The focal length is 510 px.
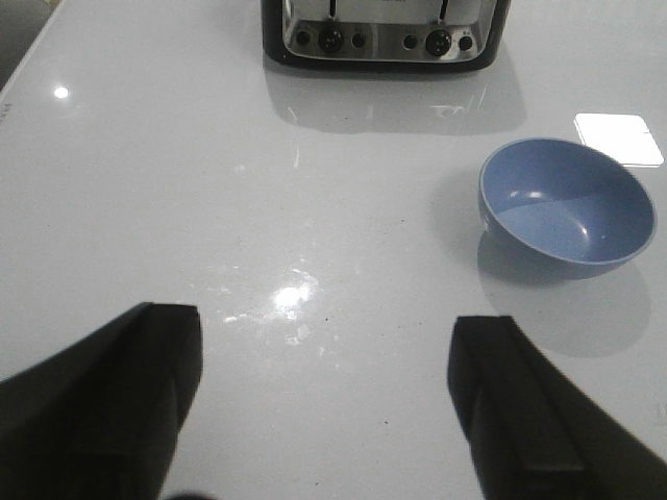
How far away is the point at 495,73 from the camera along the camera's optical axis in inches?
23.83

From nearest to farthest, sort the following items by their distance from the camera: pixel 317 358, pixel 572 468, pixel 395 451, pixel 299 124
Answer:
pixel 572 468, pixel 395 451, pixel 317 358, pixel 299 124

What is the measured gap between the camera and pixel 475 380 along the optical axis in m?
0.09

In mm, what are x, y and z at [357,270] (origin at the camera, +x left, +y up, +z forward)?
(-20, -36, 426)

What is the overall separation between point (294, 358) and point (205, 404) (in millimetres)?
68

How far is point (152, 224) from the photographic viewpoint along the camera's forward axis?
0.45 meters

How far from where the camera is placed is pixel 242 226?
0.45 meters

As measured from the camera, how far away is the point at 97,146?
1.671ft

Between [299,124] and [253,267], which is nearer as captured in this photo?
[253,267]

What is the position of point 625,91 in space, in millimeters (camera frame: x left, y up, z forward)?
(-334, 155, 590)

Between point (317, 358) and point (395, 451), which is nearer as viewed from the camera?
point (395, 451)

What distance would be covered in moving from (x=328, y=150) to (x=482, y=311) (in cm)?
22.0

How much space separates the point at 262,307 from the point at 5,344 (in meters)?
0.19

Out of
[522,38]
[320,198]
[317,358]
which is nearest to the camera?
[317,358]

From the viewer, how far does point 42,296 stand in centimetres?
40.1

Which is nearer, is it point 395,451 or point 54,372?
point 54,372

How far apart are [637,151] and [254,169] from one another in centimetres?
38.9

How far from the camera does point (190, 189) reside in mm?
477

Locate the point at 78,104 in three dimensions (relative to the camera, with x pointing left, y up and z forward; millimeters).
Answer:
(272, 130, 549)

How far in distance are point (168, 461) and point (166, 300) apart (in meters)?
0.33

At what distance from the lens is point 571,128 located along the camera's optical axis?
1.795ft

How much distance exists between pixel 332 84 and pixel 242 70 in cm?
10.8

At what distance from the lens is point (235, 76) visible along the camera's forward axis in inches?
23.18
